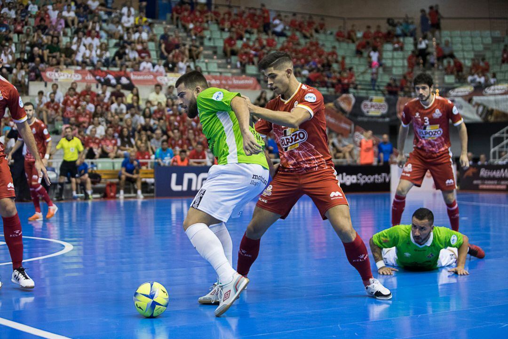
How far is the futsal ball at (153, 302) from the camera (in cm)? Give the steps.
Edges: (151, 281), (151, 318)
True size ≈ 28.1 cm
Apparent size = 318 - 281 = 37 px
Focal length ≈ 610 px
Depth = focal length · true size / apparent size = 610 · 28.1 / 37 = 463.3 cm
